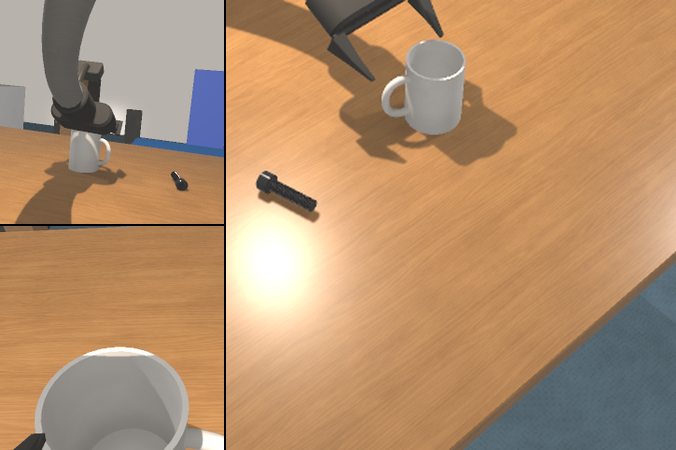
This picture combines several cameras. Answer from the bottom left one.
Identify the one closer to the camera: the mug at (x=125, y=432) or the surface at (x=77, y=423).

The surface at (x=77, y=423).

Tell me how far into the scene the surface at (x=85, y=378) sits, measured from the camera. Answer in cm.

About 18.8 cm.

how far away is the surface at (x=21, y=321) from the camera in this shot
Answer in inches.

About 13.9 in.

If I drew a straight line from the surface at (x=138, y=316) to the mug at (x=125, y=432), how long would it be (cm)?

About 13.4 cm.

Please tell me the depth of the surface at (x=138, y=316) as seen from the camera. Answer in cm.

About 33.5 cm.

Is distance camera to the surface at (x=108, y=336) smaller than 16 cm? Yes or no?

No.

